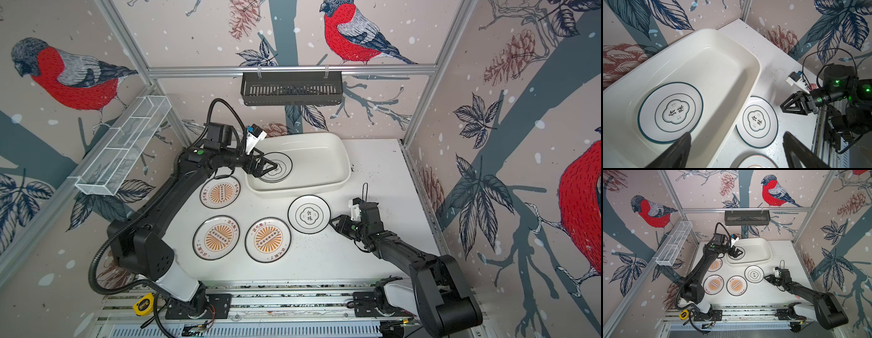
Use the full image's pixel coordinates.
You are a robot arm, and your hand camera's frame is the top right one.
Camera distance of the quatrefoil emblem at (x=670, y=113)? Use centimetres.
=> 30.6 cm
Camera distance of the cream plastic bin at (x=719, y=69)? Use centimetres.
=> 44.8 cm
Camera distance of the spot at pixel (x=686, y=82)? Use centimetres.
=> 38.1 cm
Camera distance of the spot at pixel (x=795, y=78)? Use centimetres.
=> 35.7 cm
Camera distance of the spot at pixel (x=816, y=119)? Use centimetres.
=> 46.0 cm
